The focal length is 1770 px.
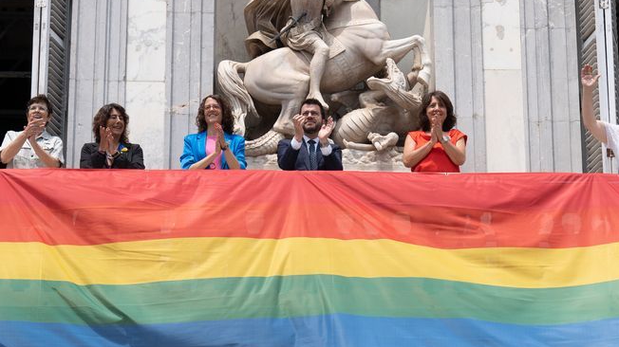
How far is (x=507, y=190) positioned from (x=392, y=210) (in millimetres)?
1039

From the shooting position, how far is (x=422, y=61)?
1904 cm

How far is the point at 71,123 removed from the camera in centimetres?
1839

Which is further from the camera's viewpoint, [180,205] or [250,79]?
[250,79]

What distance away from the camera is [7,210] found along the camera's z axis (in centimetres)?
1543

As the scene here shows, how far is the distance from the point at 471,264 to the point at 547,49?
4.19m

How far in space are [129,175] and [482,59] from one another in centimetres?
473

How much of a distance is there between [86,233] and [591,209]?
173 inches

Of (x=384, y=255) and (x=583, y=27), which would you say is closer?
(x=384, y=255)

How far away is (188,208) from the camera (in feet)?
50.7

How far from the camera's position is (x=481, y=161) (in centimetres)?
1825

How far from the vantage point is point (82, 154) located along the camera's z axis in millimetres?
16312

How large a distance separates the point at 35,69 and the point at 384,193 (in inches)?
184

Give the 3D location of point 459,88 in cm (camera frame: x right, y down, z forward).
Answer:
(158, -89, 1859)

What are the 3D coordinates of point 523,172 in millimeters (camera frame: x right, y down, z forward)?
(2115, -14, 17493)

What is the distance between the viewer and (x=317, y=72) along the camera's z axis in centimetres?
1915

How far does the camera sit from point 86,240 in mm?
15297

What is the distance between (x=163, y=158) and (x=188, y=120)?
496 millimetres

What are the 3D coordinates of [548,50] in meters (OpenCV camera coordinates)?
(2.52, -1.30, 18.67)

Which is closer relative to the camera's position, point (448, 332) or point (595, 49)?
point (448, 332)

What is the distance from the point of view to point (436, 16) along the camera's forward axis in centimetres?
1893
